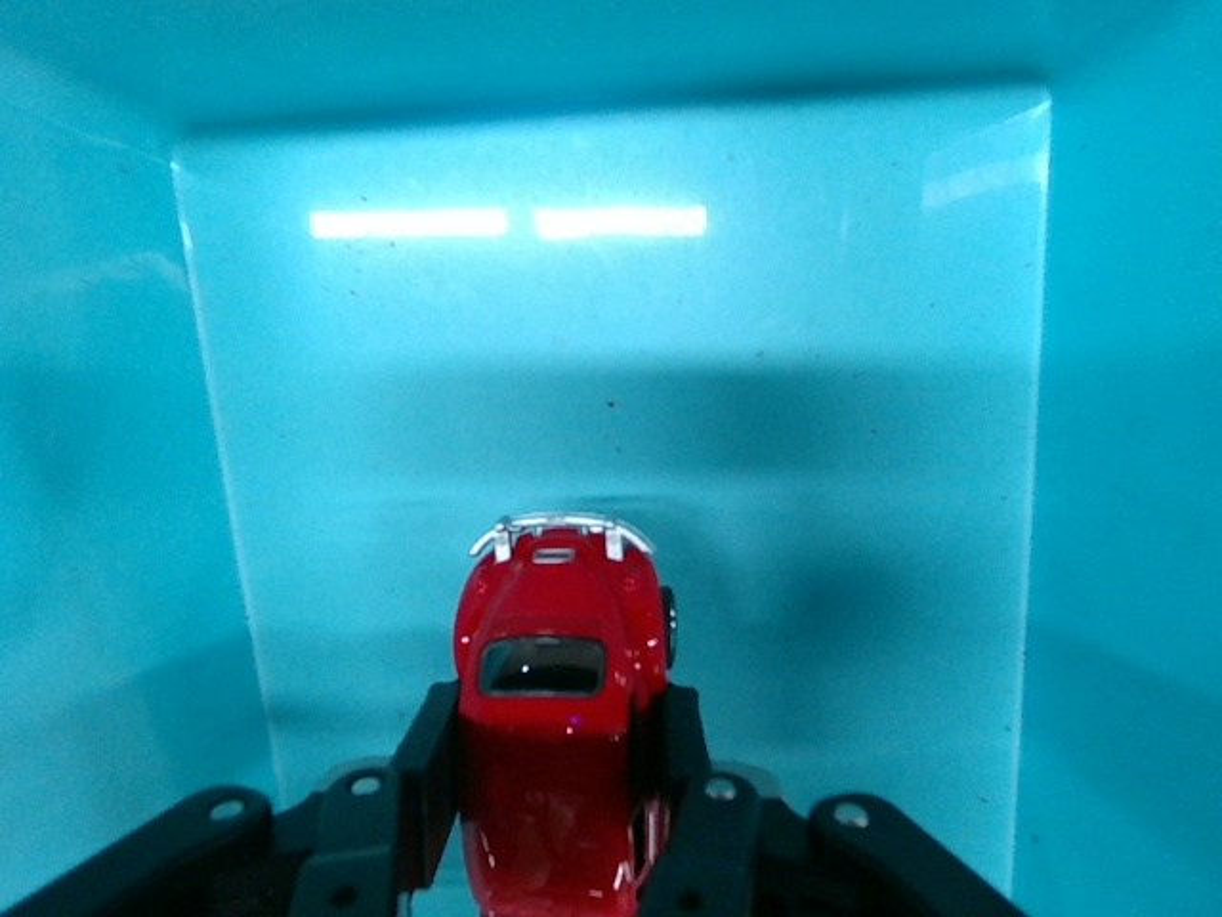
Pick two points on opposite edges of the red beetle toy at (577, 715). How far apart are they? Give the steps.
Real size ≈ 3.5 cm
Endpoints: (459, 715), (650, 715)
Size in the image = 650 − 459 = 191 px
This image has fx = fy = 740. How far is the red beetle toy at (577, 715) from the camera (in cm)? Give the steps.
Depth = focal length × real size ÷ size in the image = 740 × 3.5 ÷ 191 = 13.6 cm
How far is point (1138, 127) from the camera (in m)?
0.15
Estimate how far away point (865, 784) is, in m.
0.22
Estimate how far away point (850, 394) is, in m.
0.20
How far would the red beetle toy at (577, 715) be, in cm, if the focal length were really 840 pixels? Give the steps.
Depth = focal length × real size ÷ size in the image = 840 × 3.5 ÷ 191 = 15.4 cm
